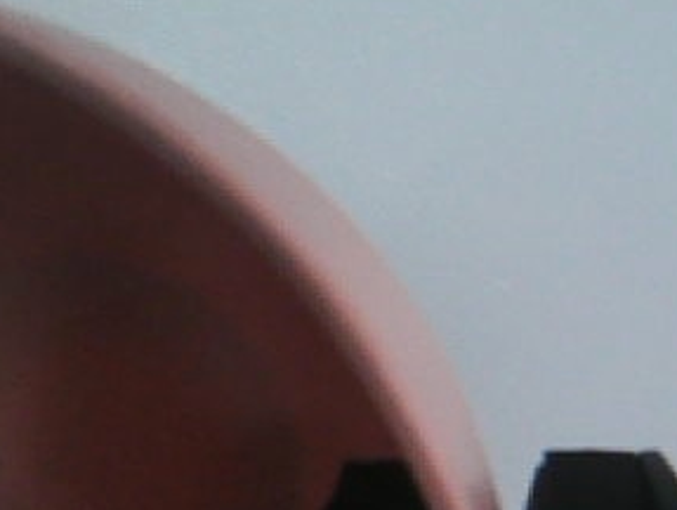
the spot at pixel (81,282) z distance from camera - 15.2 cm
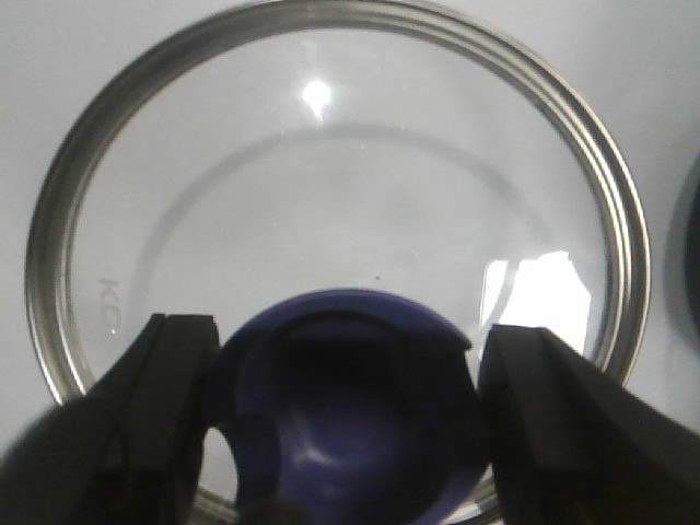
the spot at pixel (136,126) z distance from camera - 18.8 cm
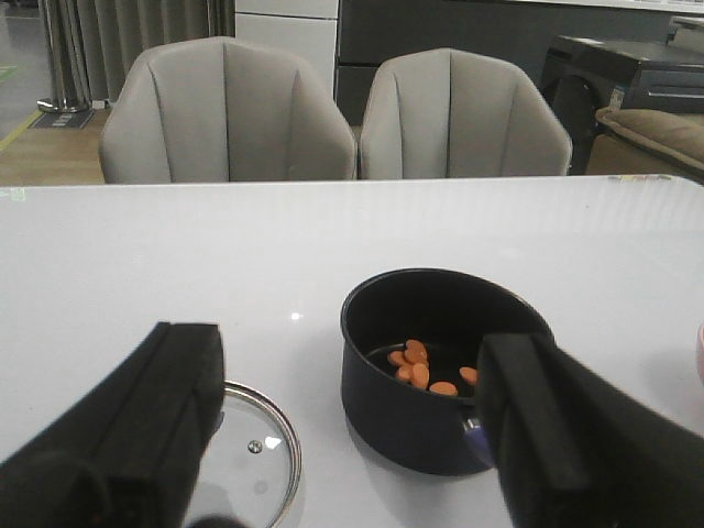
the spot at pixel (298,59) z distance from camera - 113.7 cm
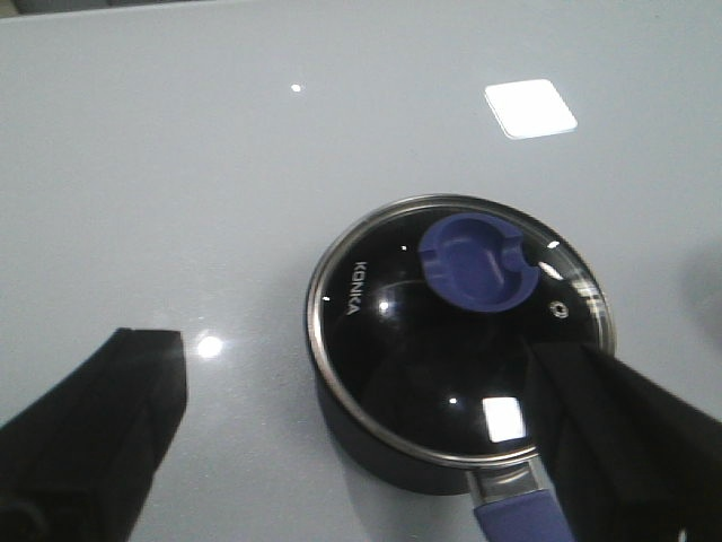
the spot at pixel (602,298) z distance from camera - 32.7 cm
